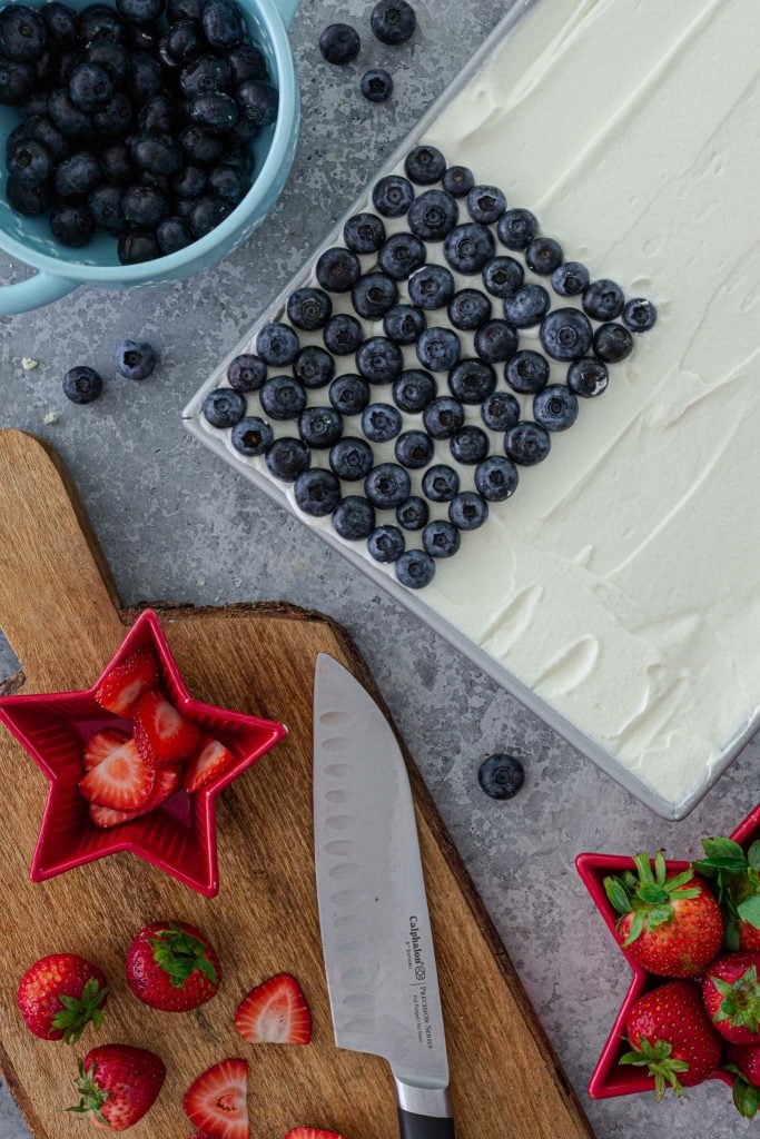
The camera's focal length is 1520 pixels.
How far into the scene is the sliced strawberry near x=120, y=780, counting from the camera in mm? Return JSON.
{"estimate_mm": 601}
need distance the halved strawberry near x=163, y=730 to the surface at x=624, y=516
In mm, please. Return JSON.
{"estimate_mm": 202}
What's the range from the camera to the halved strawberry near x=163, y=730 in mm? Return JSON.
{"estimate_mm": 597}
